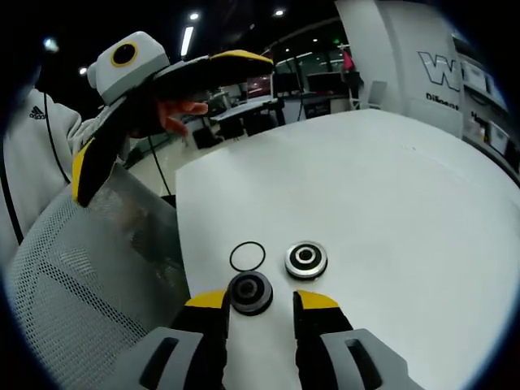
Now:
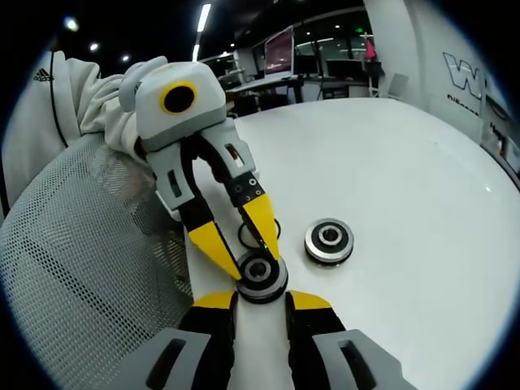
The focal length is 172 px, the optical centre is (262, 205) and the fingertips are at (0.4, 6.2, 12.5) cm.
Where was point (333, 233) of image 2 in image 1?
[308, 253]
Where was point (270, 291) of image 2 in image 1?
[257, 305]
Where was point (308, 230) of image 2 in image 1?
[287, 252]
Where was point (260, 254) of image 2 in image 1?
[248, 276]
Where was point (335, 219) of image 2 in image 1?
[310, 241]
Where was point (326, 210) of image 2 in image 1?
[304, 233]
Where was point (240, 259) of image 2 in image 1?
[231, 280]
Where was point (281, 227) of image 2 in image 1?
[265, 252]
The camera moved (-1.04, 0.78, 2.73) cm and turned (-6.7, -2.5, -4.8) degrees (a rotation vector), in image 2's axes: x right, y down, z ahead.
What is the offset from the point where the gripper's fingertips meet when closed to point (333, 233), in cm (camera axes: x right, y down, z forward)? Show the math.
Match in image 1: (308, 253)
Lens distortion: too large to triangulate
Depth by eye ≈ 13.2 cm
Right of the camera ≈ 5.9 cm
Down from the camera ≈ 2.3 cm
From the fingertips = (right, down, depth) - fingertips = (5.9, 2.3, 13.2) - (0.4, 6.2, 12.5) = (5.5, -3.9, 0.7) cm
Between the fingers? no
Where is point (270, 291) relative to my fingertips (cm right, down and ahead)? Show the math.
Match in image 1: (257, 305)
Lens distortion: too large to triangulate
Depth by eye ≈ 11.1 cm
Right of the camera ≈ 0.6 cm
Down from the camera ≈ 6.0 cm
From the fingertips = (right, down, depth) - fingertips = (0.6, 6.0, 11.1) - (0.4, 6.2, 12.5) = (0.2, -0.2, -1.4) cm
Between the fingers? yes
